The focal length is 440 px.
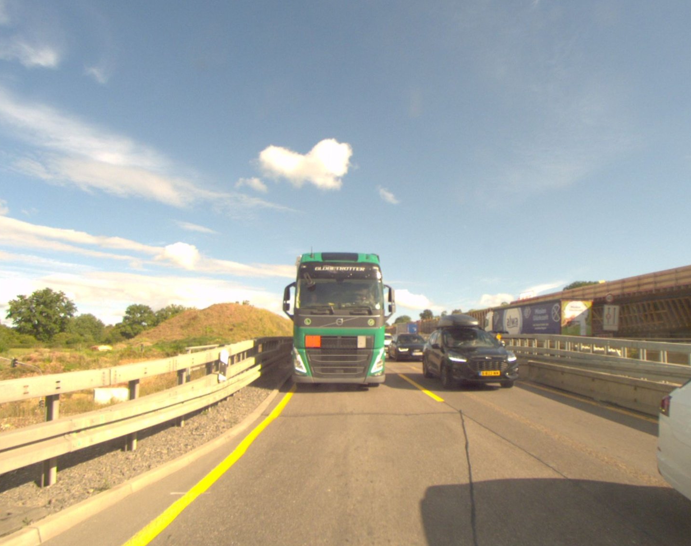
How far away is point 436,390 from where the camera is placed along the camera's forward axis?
39.3ft

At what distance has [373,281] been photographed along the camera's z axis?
39.1 ft

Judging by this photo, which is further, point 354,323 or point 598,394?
point 354,323

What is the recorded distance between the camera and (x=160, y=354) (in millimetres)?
74349

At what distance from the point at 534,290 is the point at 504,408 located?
4527cm

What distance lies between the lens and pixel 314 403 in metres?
10.2

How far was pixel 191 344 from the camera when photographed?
7732 centimetres

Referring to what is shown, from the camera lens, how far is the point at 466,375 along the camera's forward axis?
10.9 meters

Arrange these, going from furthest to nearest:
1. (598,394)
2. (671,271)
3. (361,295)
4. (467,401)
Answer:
(671,271) > (361,295) > (467,401) > (598,394)

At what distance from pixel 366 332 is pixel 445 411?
3.37m

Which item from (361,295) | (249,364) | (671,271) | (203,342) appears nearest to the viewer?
(249,364)

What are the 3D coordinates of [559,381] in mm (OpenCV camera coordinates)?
(5554, 2792, 10979)

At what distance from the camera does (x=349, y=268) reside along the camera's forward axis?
1135 cm

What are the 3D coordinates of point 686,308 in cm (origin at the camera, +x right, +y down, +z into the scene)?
(2635, 280, 3335)

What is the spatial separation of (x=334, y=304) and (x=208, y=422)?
6.12m

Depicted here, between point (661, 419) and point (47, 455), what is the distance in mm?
5265

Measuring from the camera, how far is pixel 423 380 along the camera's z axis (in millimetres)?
14174

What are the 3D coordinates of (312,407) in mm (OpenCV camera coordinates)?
(-747, 3041, 9529)

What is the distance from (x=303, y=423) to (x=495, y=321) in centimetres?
4171

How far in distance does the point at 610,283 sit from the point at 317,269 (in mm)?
34069

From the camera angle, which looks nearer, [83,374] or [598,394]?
[598,394]

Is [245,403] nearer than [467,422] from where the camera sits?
No

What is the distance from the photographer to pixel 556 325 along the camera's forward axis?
33.5 m
